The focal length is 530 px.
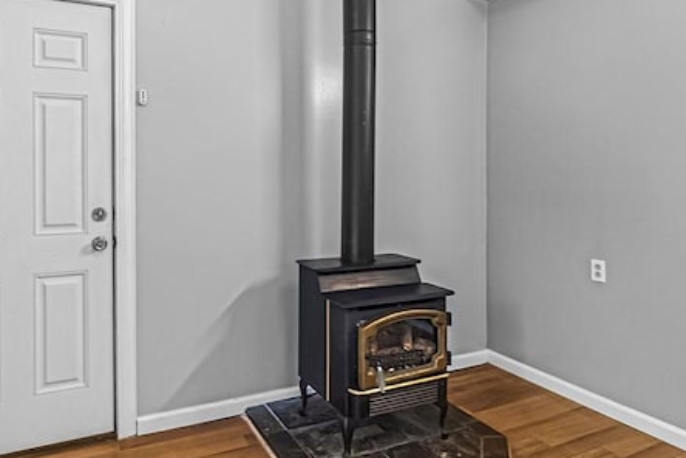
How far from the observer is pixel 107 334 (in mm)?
2437

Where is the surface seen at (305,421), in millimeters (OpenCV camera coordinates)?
(-192, 940, 2639)

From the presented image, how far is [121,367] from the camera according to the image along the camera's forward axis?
8.03 feet

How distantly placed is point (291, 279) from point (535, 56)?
1.91 metres

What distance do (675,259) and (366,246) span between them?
1.40 m

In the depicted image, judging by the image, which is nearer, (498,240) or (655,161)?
(655,161)

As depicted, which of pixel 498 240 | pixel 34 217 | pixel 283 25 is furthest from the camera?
pixel 498 240

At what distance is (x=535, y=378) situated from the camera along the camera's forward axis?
3.29 meters

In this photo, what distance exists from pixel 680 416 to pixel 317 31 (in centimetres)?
255

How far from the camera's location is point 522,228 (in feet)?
11.0

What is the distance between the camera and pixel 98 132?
93.1 inches

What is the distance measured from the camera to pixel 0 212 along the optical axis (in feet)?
7.15

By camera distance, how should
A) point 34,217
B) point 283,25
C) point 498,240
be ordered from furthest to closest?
point 498,240 → point 283,25 → point 34,217

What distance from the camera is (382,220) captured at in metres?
3.19

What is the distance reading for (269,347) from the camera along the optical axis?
9.37ft

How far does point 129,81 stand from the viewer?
93.6 inches

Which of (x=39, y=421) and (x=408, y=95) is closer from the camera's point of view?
(x=39, y=421)

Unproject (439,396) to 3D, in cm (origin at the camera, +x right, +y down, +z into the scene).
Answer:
(43, 76, 252)

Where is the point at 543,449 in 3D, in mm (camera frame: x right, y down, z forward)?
(877, 975, 2513)

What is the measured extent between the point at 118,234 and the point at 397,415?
164 centimetres

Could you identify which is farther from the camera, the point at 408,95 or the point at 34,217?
the point at 408,95

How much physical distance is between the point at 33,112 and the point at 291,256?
1.44 m

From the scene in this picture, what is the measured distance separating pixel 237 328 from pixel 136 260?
2.10 ft
